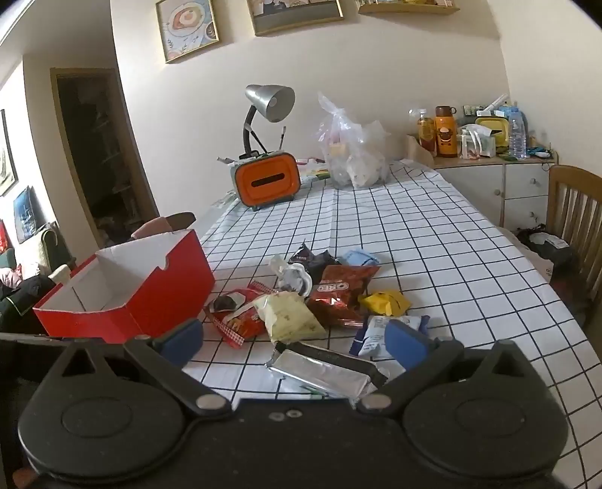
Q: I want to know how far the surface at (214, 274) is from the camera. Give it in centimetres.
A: Looks like 52.4 centimetres.
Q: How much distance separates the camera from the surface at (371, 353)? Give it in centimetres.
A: Around 26.8 centimetres.
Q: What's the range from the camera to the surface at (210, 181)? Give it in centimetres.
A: The depth is 125.2 centimetres.
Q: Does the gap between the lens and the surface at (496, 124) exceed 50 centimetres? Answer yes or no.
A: Yes.
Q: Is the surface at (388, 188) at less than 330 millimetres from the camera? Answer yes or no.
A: No.
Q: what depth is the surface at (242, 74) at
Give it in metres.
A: The depth is 1.011 metres.
